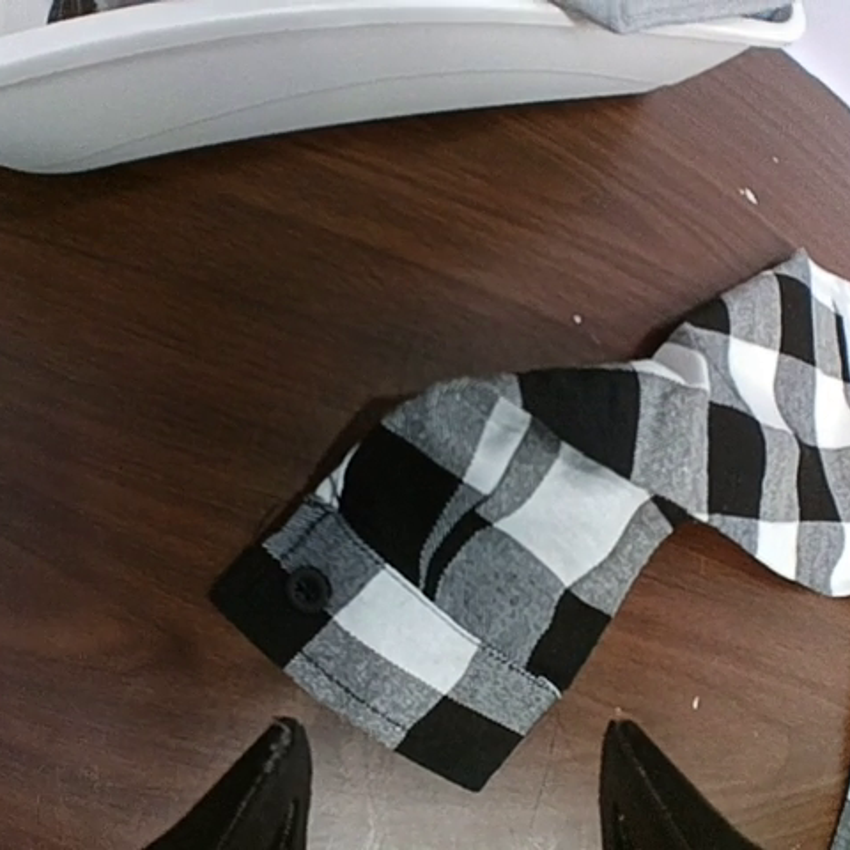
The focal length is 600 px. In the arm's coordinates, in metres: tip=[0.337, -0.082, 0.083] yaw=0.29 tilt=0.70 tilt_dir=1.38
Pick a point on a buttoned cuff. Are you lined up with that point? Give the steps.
Buttoned cuff: at (401, 620)
Going straight down, the gripper lands at: (366, 677)
Offset right in the image ~ 0.009 m
Offset up in the image ~ 0.016 m
Image right, in the arm's axes = (cos(yaw), sin(yaw)) = (cos(0.29), sin(0.29)) = (0.958, 0.286)
Image up, in the arm's axes = (-sin(yaw), cos(yaw)) = (-0.286, 0.958)
Move = offset right * image right + offset up * image up = 0.009 * (0.958, 0.286) + 0.016 * (-0.286, 0.958) = (0.004, 0.018) m
Goal = tip + move = (0.337, -0.082) + (0.004, 0.018) = (0.341, -0.064) m
Length of the move = sqrt(0.004**2 + 0.018**2) = 0.018 m
Lined up (within 0.02 m)? 0.018 < 0.02, so yes
